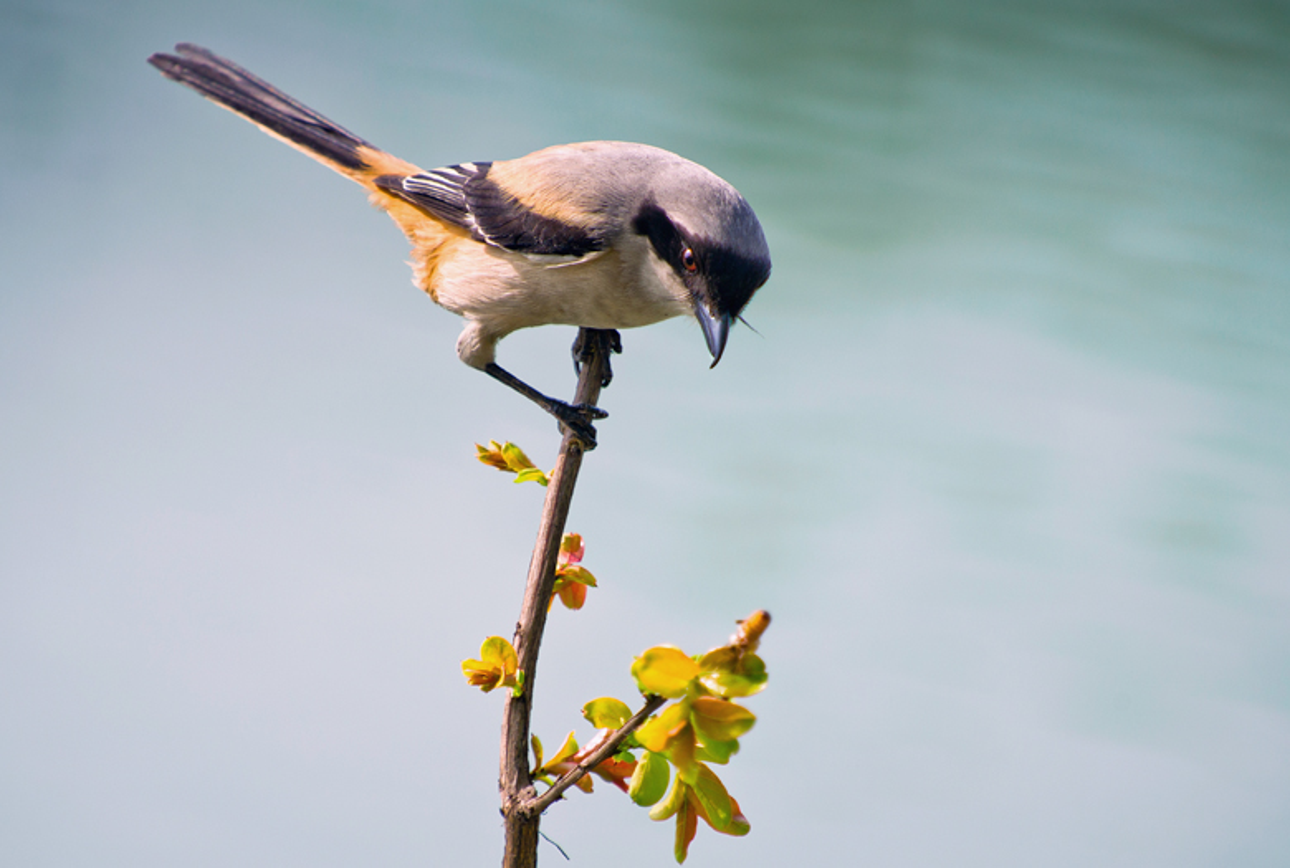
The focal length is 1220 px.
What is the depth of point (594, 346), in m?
0.47
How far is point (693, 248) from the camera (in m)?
0.42
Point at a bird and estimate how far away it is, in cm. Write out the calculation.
Location: (536, 227)
Edges: (149, 58), (745, 301)
Apparent size = √((745 - 149)² + (301 - 58)²) = 644 px
Real size ≈ 24.6 cm
Depth = focal length × real size / apparent size = 1220 × 24.6 / 644 = 46.6 cm
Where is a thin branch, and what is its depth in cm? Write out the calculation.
Location: (538, 617)
Edges: (503, 865), (587, 329)
Apparent size = √((587 - 503)² + (865 - 329)²) = 543 px
Real size ≈ 16.4 cm
Depth = focal length × real size / apparent size = 1220 × 16.4 / 543 = 36.8 cm
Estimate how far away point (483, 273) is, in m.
0.48
